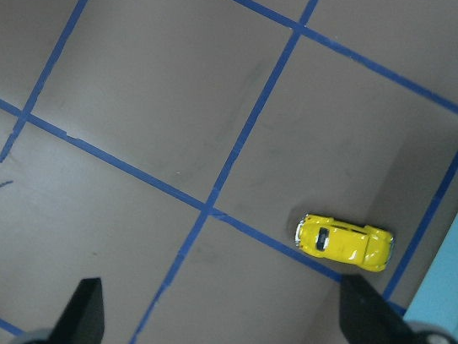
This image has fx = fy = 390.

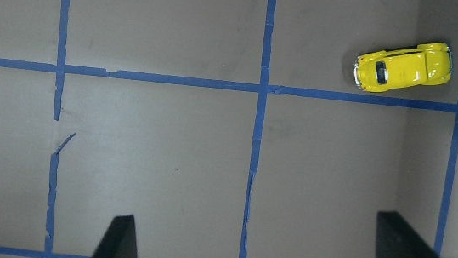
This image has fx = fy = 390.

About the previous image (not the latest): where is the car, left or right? right
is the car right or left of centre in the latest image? right
